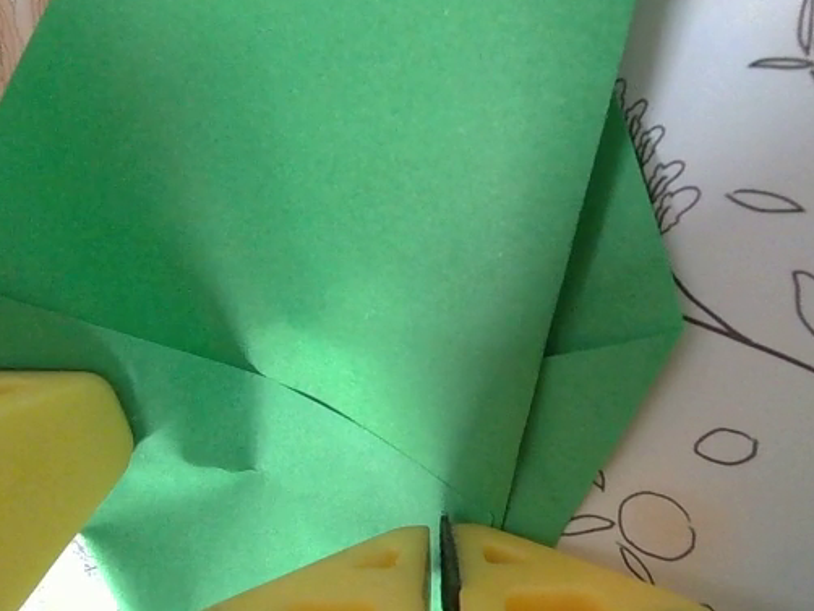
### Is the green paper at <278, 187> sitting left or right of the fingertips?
Left, no doubt.

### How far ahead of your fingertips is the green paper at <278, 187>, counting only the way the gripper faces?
13 millimetres ahead.

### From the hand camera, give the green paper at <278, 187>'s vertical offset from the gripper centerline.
A correction of 51 millimetres up.

